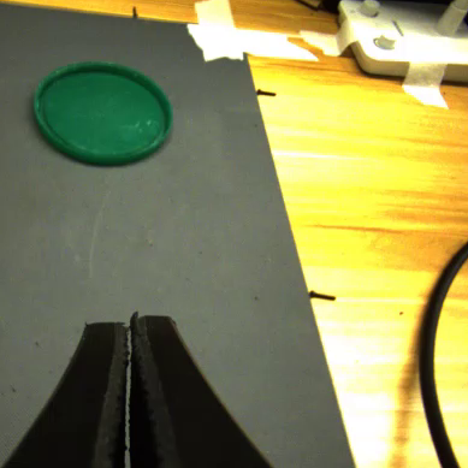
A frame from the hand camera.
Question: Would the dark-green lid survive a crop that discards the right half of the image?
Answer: yes

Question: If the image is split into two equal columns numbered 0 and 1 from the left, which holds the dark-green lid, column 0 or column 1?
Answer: column 0

